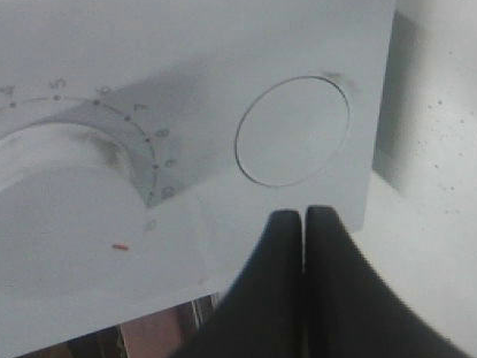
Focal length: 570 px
Q: Distance of the timer dial from the lens?
[1] 7.2 centimeters
[2] 11.7 centimeters
A: [2]
Q: Distance of the round button from the lens?
[1] 61.3 centimeters
[2] 31.1 centimeters
[3] 15.8 centimeters
A: [3]
Q: teleop here, will the round button fit between the pads at 1 centimeter open?
[1] No
[2] Yes
A: [1]
